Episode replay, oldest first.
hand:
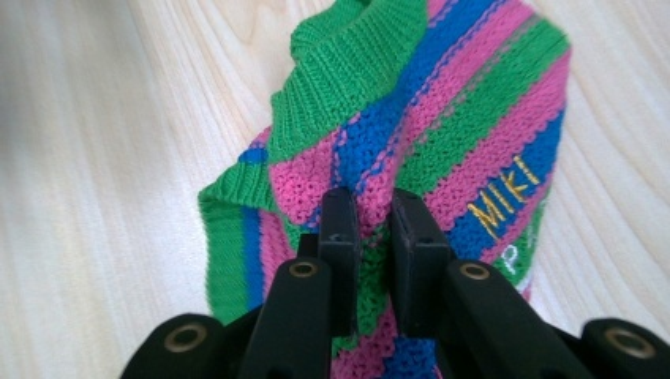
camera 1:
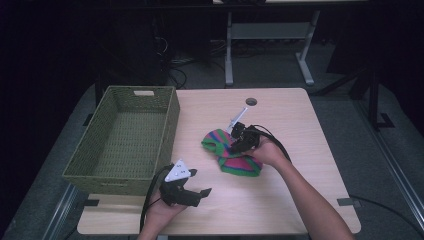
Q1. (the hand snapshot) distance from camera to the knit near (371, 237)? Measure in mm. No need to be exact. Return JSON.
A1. {"value_mm": 91}

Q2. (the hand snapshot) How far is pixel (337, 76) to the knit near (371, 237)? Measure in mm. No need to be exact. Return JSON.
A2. {"value_mm": 46}

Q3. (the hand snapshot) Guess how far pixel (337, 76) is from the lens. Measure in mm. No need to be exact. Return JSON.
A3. {"value_mm": 98}

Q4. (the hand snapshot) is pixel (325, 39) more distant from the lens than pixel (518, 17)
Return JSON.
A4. {"value": false}

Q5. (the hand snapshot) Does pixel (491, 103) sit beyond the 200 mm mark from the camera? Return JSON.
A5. {"value": false}

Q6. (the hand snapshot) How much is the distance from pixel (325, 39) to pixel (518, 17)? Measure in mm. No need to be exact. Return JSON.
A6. {"value_mm": 80}

